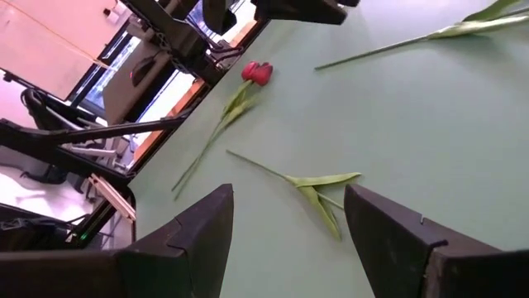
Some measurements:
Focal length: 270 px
Which way should a virtual pan shift the view, left or right, so that the green leaf near (489,13) drifts toward the edge?
left
Leave the leftmost of the two items and take the other. Which one gets taken, the stem near (258,165) or the green leaf near (489,13)?
the green leaf
